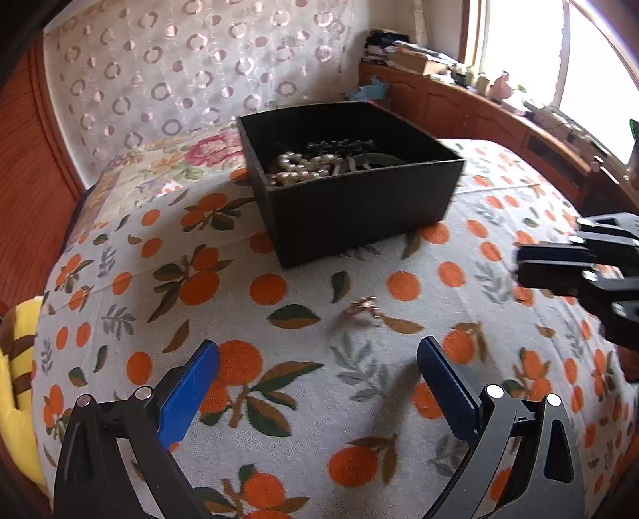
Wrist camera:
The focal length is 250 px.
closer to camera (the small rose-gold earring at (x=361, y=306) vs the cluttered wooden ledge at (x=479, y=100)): small rose-gold earring
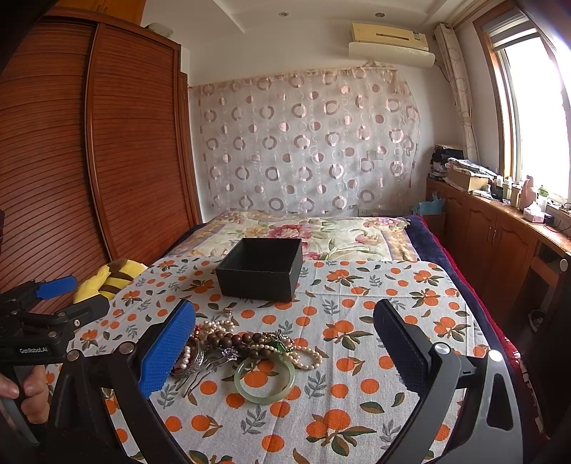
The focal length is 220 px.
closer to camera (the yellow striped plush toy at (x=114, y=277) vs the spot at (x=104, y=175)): yellow striped plush toy at (x=114, y=277)
